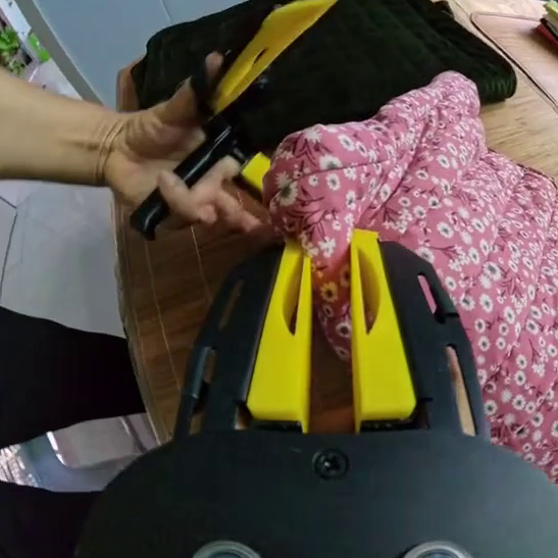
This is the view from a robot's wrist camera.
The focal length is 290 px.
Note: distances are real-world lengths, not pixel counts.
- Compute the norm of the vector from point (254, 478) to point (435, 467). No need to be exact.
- 3 centimetres
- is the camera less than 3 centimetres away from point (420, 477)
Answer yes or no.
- no
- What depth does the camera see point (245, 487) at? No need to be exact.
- 5 centimetres
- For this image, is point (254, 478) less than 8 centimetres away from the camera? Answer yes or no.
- yes
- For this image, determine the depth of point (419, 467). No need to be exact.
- 4 centimetres
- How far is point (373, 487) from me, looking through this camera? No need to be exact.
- 4 centimetres
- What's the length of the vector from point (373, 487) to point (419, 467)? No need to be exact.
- 1 centimetre
